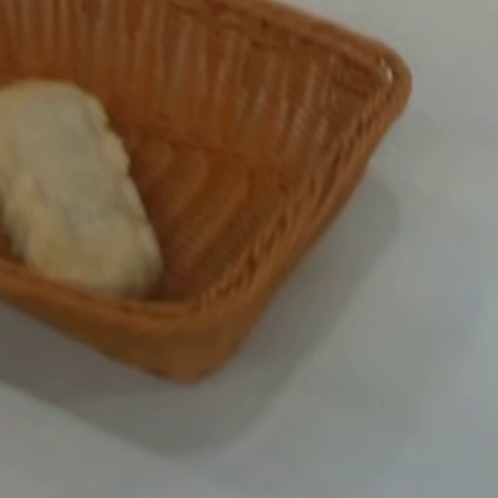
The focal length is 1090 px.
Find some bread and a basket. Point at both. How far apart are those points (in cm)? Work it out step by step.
Bread: at (65, 184), depth ≈ 49.9 cm
Basket: at (260, 156), depth ≈ 56.6 cm
Offset in the image plane ≈ 9.0 cm
Depth offset = 56.6 - 49.9 = 6.7 cm
Distance = √(offset in the image plane² + depth offset²) = √(9.0² + 6.7²) = 11.2 cm
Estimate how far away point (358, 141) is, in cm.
47.1
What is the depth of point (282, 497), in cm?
47.7
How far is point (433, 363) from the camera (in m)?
0.519
